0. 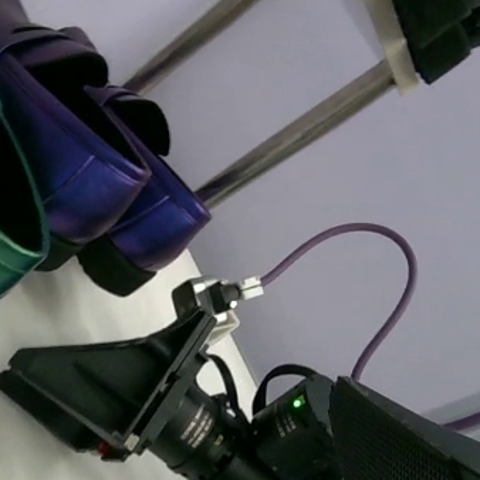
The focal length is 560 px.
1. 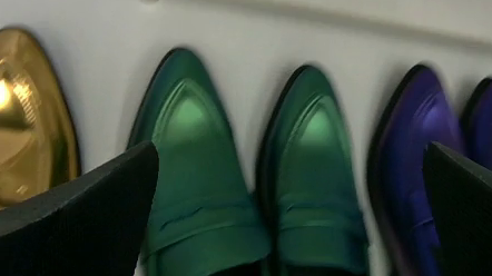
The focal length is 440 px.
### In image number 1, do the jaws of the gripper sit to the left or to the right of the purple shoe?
left

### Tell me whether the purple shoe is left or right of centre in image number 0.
left

